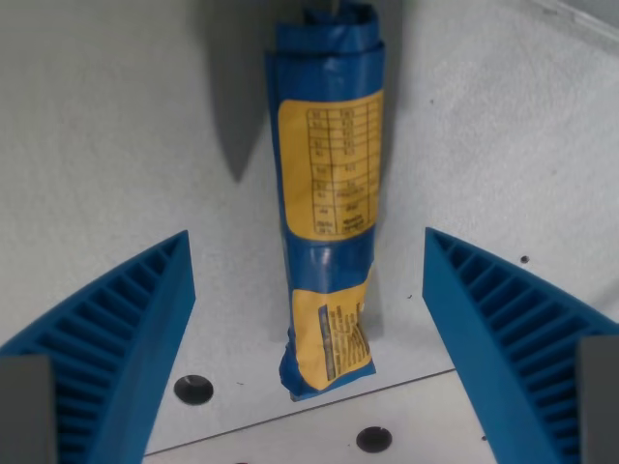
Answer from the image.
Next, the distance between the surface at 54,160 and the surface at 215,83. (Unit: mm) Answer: 68 millimetres
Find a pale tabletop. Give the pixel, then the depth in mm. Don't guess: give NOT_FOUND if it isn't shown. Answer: 97,126, 213 millimetres
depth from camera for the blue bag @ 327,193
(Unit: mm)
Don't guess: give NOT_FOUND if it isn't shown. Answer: 192 millimetres
